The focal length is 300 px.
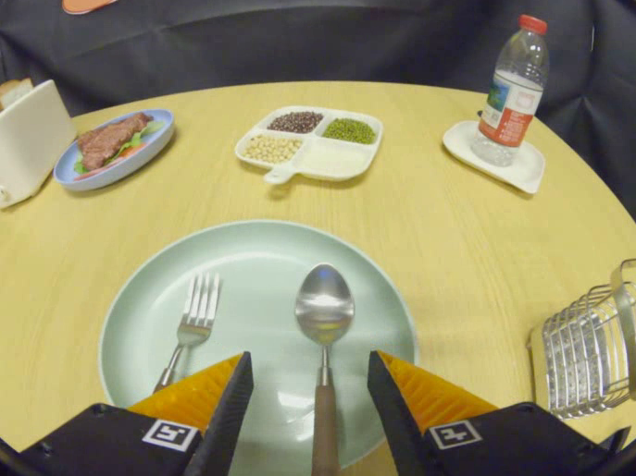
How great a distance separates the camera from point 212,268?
0.733ft

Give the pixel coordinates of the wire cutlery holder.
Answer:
(607, 340)

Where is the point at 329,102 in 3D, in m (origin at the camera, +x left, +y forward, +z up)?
(-0.019, 0.462, 0.266)

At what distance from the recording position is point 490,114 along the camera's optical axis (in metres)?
0.286

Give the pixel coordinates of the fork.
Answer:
[193,326]

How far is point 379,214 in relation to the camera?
275mm

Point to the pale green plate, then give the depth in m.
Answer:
(154, 322), 0.187 m

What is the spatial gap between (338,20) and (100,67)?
63.4 cm

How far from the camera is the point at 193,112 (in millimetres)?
459

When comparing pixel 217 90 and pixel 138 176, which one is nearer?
pixel 138 176

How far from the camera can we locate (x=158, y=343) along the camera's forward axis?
176mm

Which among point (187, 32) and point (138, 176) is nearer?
point (138, 176)

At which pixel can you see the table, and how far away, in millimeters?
(459,257), 237 millimeters

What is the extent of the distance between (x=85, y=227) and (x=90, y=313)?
0.135m

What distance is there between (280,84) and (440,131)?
0.348 metres

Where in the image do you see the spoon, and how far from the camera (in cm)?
(324, 336), 17.5 cm

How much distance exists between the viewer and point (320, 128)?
0.369 metres

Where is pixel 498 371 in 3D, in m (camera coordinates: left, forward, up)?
(-0.126, 0.160, -0.109)

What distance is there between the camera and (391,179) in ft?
1.024

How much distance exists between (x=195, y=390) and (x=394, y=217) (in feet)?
0.758

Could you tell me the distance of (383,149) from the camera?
0.356m

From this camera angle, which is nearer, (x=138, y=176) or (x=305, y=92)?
(x=138, y=176)
